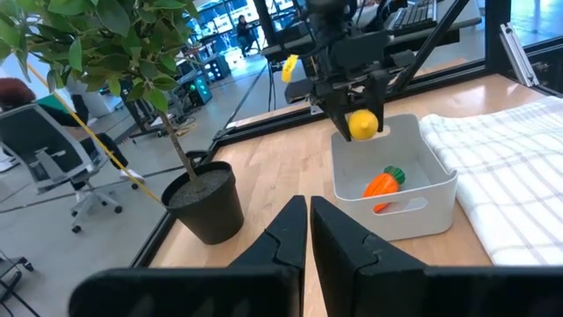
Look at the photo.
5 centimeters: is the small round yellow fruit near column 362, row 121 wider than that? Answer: No
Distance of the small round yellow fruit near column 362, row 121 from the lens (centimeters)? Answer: I'd say 38.6 centimeters.
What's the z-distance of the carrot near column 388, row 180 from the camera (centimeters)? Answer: 40.4 centimeters.
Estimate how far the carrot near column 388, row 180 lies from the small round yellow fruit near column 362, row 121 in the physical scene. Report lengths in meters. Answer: That's roughly 0.093 meters.
